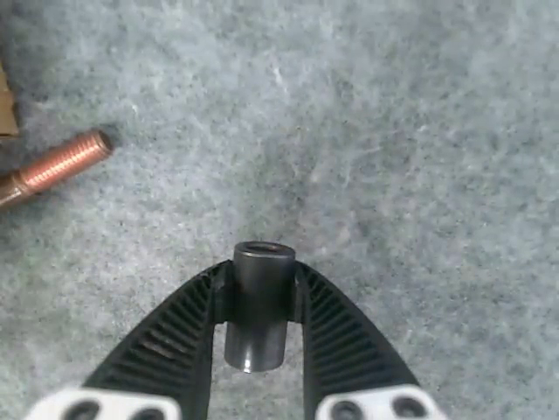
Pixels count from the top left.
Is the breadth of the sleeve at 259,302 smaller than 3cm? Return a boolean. True
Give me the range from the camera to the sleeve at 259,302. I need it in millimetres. 115
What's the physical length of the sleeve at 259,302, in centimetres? 3.9
